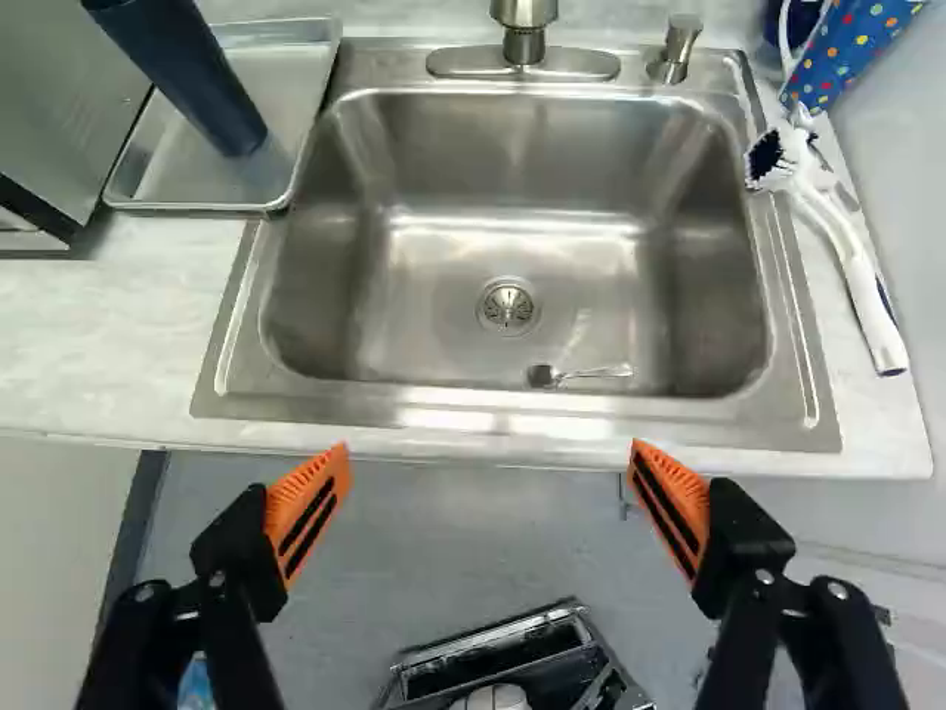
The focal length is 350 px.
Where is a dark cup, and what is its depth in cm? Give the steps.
Location: (191, 73)
Edge pixels: (156, 87), (213, 34)
Span in pixels = sqrt((213 - 156)**2 + (87 - 34)**2) = 78 px
Physical span ~ 7.7 cm
Distance = focal length * physical span / span in pixels = 350 * 7.7 / 78 = 34.6 cm
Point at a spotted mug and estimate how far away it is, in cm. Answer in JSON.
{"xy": [869, 45], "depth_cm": 34.5}
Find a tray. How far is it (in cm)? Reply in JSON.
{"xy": [290, 89], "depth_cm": 45.8}
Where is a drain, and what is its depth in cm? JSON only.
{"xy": [509, 306], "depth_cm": 60.6}
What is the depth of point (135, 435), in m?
0.34
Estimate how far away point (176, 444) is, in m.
0.34
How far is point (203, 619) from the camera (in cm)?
9.4
